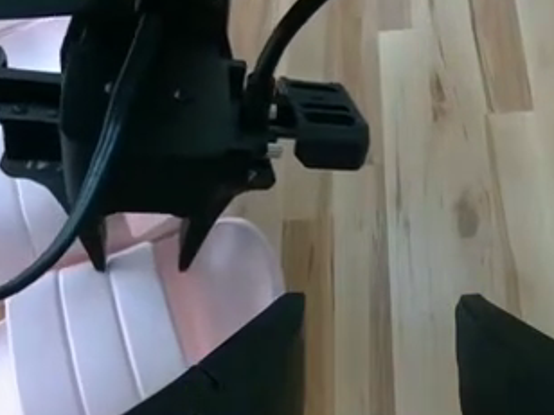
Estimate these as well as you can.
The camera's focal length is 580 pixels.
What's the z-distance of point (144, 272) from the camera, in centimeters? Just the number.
28.2

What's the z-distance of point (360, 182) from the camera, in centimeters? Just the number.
50.3

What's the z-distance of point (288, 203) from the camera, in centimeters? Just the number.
50.9

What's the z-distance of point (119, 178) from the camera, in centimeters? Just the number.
19.6

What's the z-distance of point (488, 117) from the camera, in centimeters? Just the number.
50.4

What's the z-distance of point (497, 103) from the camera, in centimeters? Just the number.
50.9

